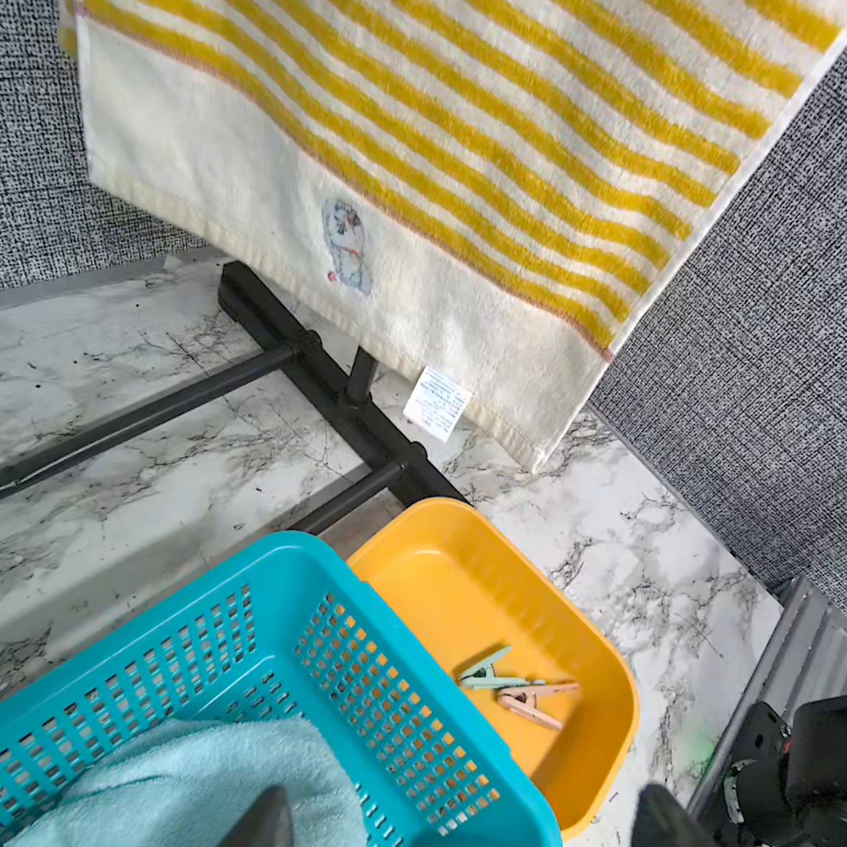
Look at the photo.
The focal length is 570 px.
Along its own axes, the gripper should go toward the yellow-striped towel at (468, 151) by 0.6 centimetres to the right and 10.0 centimetres up.
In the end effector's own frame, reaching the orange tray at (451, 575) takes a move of 0.3 centimetres to the left, 21.1 centimetres down and 36.3 centimetres forward.
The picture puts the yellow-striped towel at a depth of 27.9 centimetres.
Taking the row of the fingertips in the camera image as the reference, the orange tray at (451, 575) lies above it.
